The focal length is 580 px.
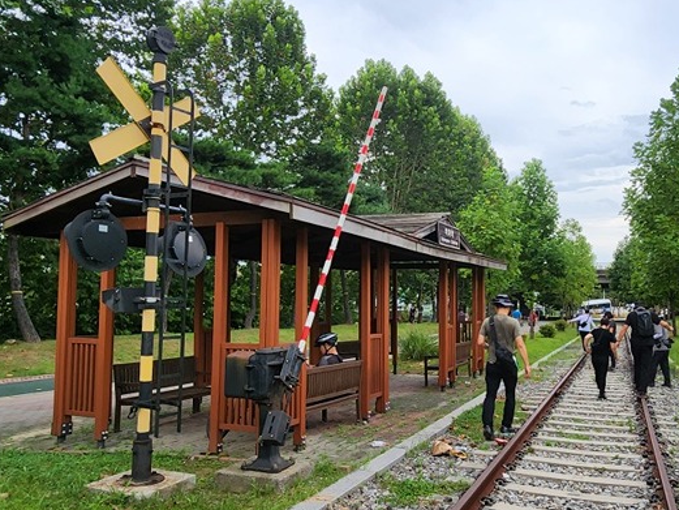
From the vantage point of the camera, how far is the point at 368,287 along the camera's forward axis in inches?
370

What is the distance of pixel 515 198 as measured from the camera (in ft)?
109

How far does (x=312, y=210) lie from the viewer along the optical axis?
674 cm

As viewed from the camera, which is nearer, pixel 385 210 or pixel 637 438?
pixel 637 438

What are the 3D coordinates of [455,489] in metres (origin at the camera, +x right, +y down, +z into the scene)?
(1.10, 2.20, 5.36)

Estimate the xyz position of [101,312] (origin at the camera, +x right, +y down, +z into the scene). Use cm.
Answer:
(-308, 75, 800)

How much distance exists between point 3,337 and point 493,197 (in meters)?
20.8

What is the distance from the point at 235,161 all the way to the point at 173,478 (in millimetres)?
18969

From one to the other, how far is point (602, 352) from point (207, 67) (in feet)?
78.4

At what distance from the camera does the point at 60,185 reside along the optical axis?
21302 mm

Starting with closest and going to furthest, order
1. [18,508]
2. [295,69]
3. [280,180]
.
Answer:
[18,508], [280,180], [295,69]

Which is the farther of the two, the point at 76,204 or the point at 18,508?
the point at 76,204

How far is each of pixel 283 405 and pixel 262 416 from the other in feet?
2.23

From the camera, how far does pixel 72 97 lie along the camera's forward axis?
20.1m

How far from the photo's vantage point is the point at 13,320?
24.0 meters

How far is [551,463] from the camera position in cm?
624

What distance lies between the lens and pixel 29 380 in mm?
15652

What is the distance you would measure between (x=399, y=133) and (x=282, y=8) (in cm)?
1084

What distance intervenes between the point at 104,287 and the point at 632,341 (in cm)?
961

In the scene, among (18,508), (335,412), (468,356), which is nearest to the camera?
(18,508)

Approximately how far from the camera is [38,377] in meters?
16.1

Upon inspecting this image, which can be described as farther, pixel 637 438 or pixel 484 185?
pixel 484 185

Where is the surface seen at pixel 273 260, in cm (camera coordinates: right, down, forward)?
(-76, 6, 701)
